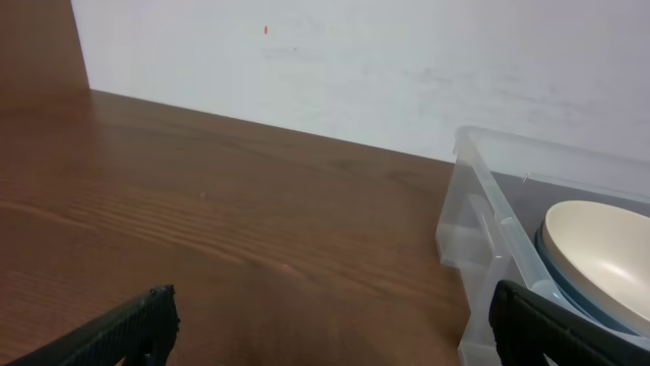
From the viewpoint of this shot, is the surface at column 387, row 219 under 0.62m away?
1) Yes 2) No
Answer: 1) Yes
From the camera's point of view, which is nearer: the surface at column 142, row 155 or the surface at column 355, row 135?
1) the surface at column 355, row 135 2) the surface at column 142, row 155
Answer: 2) the surface at column 142, row 155
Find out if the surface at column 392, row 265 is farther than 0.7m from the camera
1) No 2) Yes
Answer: 1) No
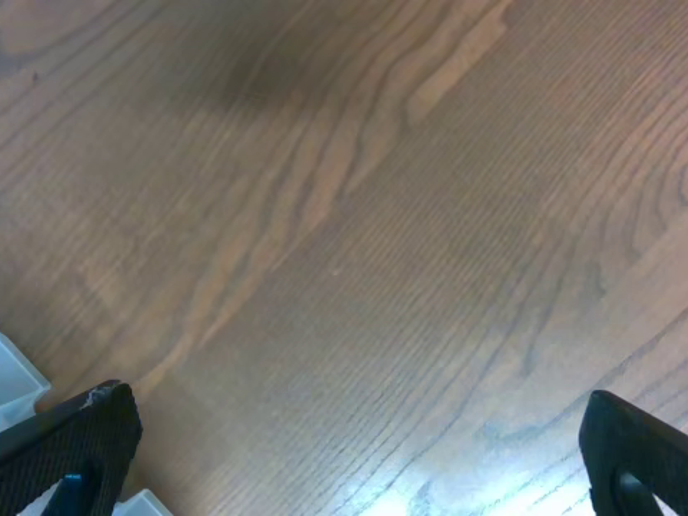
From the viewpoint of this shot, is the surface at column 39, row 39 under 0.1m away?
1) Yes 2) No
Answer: 2) No
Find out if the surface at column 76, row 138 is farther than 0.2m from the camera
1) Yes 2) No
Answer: 1) Yes
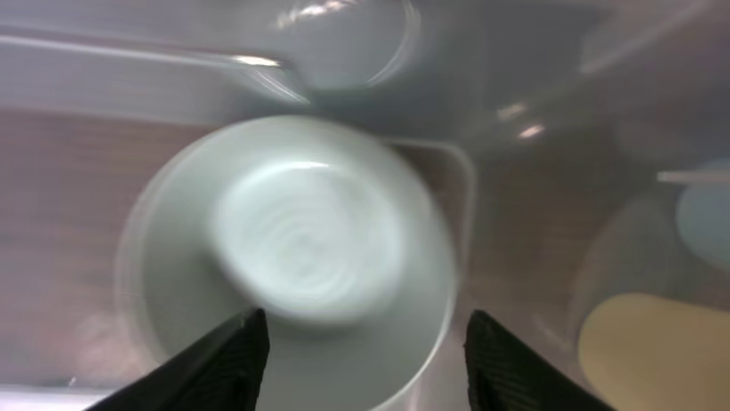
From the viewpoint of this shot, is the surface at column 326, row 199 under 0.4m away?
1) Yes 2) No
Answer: 1) Yes
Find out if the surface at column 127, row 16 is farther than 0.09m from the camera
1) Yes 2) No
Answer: 1) Yes
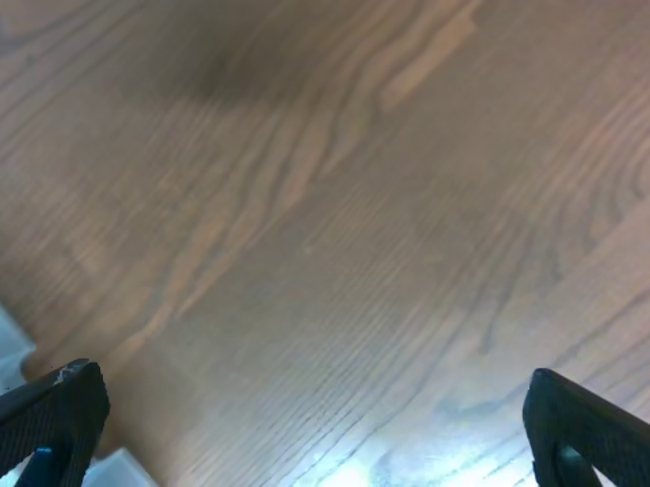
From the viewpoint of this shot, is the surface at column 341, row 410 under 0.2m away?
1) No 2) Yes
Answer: 1) No
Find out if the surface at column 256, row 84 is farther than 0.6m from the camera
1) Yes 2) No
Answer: 2) No
